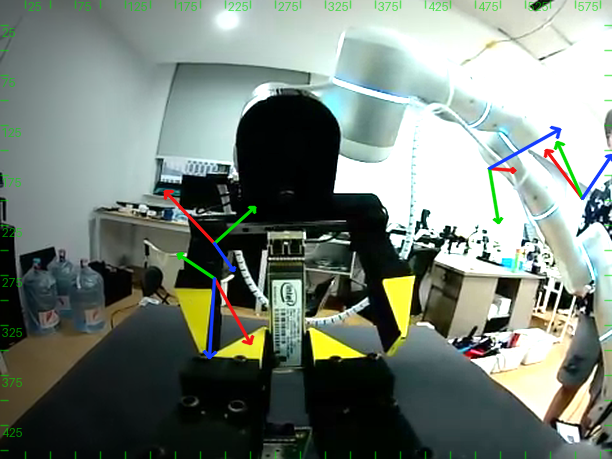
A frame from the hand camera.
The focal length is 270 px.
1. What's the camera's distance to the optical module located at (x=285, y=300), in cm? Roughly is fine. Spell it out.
eleven centimetres
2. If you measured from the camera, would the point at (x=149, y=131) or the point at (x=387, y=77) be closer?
the point at (x=387, y=77)
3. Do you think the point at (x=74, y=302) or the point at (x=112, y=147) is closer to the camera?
the point at (x=74, y=302)
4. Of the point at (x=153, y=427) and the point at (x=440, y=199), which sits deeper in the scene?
the point at (x=440, y=199)
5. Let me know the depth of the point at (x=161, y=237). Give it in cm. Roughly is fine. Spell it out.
two hundred seventy-nine centimetres
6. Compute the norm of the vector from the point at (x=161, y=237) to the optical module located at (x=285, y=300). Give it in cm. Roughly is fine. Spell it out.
three hundred thirteen centimetres
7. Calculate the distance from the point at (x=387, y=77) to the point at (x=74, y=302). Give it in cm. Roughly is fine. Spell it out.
two hundred centimetres
